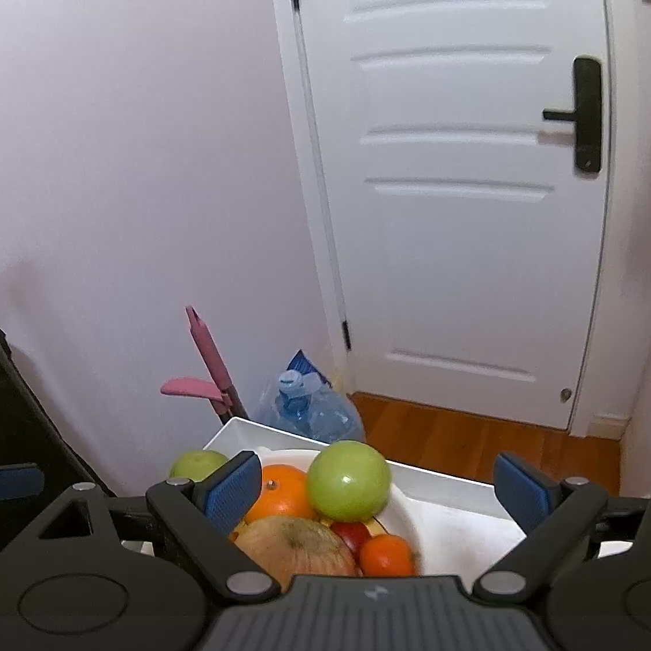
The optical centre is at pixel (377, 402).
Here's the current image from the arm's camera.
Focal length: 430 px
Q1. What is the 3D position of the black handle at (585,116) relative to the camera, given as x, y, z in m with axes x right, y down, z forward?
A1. (0.472, -0.544, 0.762)

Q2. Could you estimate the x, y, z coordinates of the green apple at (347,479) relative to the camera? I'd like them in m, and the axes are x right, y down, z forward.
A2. (-0.016, 0.074, 0.261)

